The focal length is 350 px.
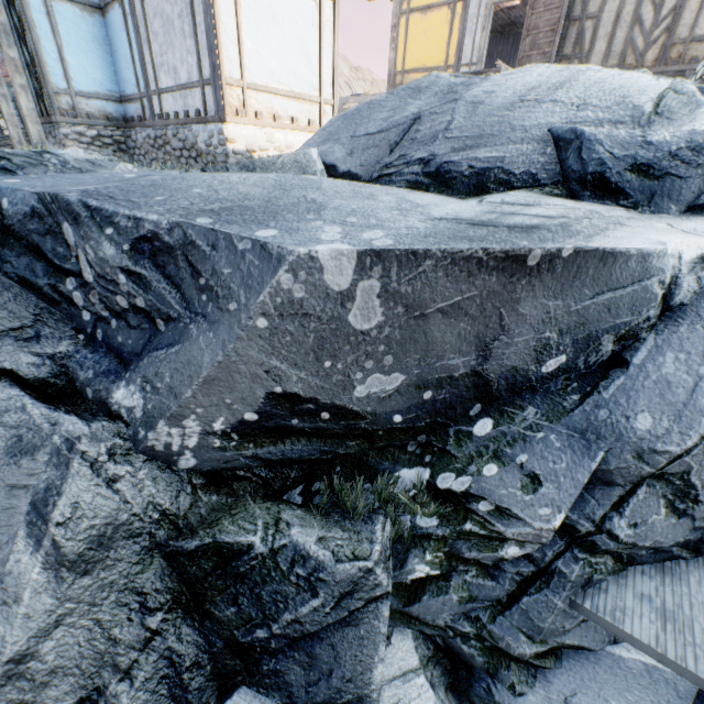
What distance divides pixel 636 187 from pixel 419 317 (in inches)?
106

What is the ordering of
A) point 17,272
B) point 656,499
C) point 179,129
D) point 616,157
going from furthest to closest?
point 179,129 → point 616,157 → point 656,499 → point 17,272

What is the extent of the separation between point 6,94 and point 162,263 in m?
12.7

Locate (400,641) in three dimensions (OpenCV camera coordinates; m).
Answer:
(0.51, 3.03, 3.67)

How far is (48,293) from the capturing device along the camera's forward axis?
8.07ft

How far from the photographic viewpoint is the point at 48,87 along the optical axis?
8.15 meters

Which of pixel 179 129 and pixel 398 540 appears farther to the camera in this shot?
pixel 179 129

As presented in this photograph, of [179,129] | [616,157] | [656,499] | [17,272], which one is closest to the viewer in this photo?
[17,272]

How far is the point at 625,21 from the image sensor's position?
31.9 ft

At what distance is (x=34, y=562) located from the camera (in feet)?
7.14

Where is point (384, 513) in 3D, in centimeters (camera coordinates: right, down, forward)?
(29, 143, 312)

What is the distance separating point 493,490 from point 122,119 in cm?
1216

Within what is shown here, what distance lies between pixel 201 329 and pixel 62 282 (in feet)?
3.55

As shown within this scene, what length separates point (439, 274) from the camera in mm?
2209

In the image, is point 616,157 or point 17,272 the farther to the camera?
point 616,157

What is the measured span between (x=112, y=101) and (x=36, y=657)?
38.2ft

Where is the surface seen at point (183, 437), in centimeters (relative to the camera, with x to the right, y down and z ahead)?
(-125, 63, 262)

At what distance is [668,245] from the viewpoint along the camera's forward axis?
2.65 m

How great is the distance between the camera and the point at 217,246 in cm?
208

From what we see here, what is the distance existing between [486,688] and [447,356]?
3.63m

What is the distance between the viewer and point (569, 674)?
3623mm

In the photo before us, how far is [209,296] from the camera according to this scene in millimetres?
2162

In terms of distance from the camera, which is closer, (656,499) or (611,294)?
(611,294)
